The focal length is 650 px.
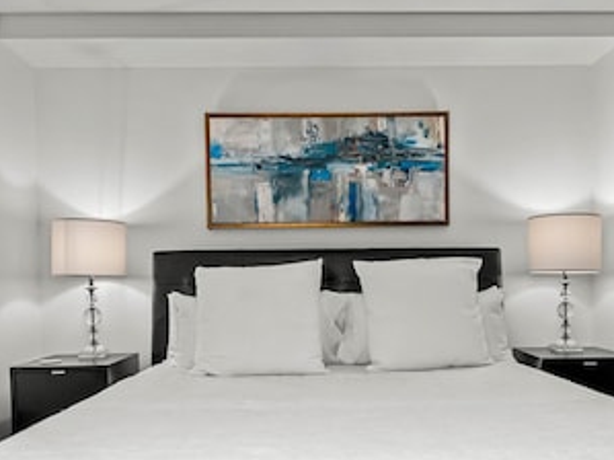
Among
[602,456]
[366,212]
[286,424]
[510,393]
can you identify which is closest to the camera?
[602,456]

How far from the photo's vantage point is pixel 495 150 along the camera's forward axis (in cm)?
382

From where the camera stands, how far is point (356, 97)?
3.86 meters

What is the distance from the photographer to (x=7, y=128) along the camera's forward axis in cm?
356

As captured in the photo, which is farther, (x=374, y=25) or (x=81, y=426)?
(x=374, y=25)

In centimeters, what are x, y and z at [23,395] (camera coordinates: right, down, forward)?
(-134, 79, 305)

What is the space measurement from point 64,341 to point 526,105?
9.81ft

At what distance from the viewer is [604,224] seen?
3628 millimetres

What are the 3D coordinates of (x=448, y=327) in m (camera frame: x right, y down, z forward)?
(0.64, 0.44, 2.88)

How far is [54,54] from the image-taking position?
3.70 m

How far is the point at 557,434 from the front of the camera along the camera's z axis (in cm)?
160

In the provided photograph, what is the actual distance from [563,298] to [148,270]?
2375 mm

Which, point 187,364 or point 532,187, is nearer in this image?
point 187,364

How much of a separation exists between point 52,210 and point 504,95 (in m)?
2.68

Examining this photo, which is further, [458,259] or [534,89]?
[534,89]

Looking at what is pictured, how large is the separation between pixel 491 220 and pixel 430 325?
3.74 feet

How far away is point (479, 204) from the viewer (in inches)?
149

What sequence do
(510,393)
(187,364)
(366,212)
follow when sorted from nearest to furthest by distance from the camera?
1. (510,393)
2. (187,364)
3. (366,212)

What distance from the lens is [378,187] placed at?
12.4 feet

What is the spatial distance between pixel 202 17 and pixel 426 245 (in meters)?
1.70

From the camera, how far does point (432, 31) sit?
3481mm

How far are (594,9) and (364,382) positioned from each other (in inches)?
91.1

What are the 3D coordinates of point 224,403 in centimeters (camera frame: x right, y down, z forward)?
(-28, 59, 216)
